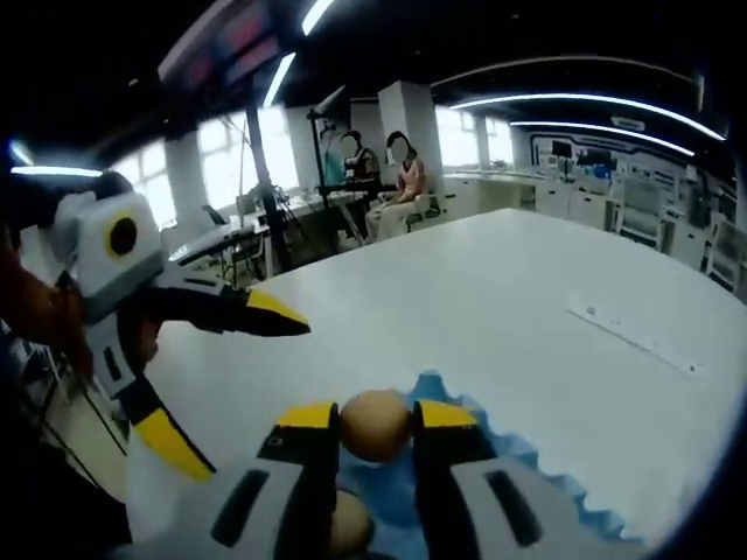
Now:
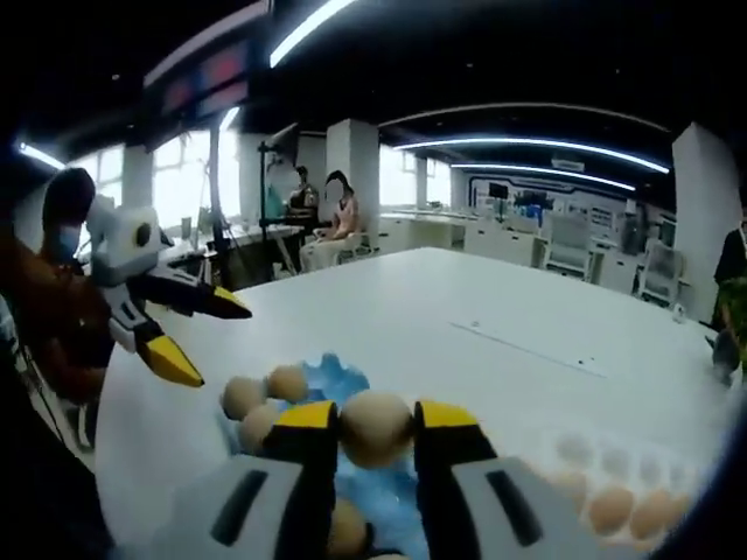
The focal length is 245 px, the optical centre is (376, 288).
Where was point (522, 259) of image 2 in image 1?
[596, 223]
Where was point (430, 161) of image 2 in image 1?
[488, 120]
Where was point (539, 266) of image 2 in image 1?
[614, 232]
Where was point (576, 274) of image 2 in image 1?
[648, 244]
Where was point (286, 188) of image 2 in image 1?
[343, 154]
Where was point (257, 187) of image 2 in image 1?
[312, 156]
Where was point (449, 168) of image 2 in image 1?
[509, 126]
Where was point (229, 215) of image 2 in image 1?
[286, 187]
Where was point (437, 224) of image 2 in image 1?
[505, 184]
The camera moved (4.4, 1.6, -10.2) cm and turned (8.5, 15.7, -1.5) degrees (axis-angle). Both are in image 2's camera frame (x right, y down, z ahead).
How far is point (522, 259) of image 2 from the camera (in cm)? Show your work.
Same point in image 1: (596, 223)
Lens distortion: too large to triangulate
Depth ≈ 213.1 cm
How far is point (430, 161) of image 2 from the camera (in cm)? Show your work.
Same point in image 1: (488, 120)
Lens distortion: too large to triangulate
Depth ≈ 573.4 cm
